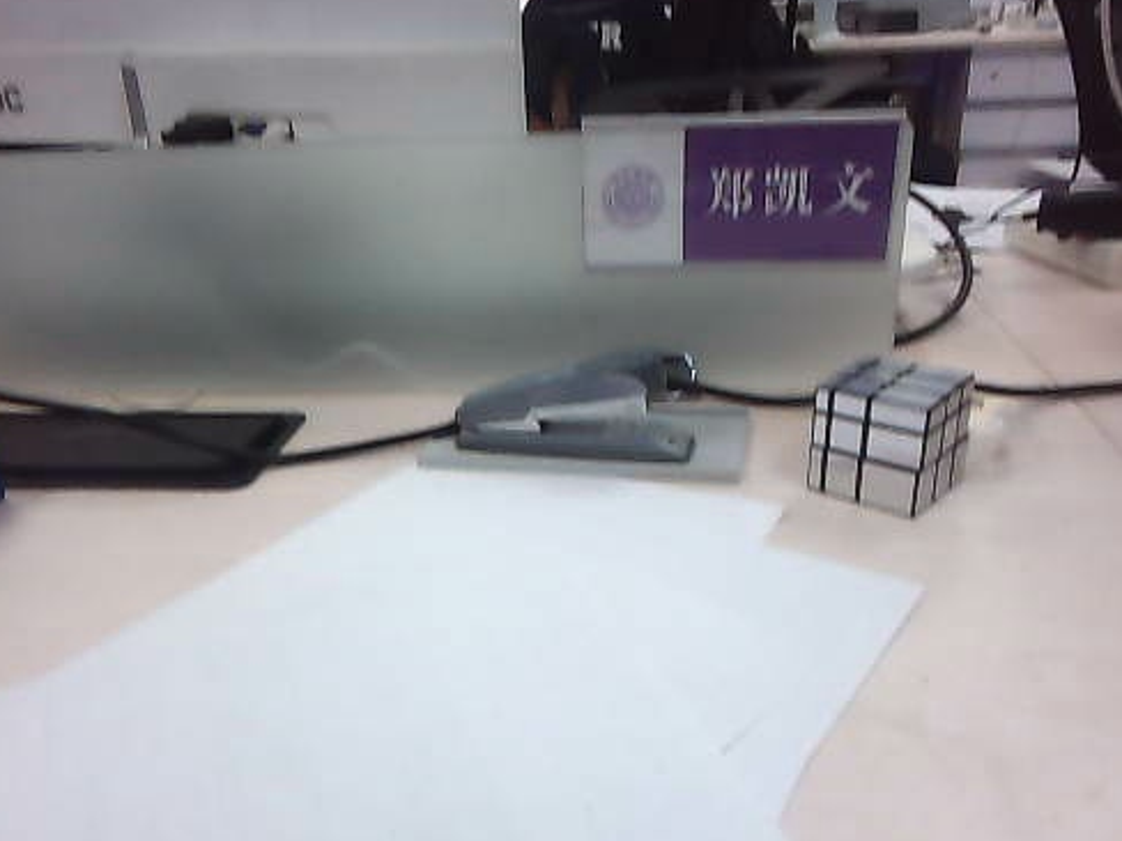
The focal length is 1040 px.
The true width of the purple name plate at (x=746, y=191) is 8.1 centimetres.
Between the grey stapler at (x=582, y=412) and the frosted divider at (x=249, y=249), the one more in the foreground is the grey stapler.
The actual distance between the purple name plate at (x=746, y=191) and the grey stapler at (x=582, y=412) is close to 16.4 centimetres.
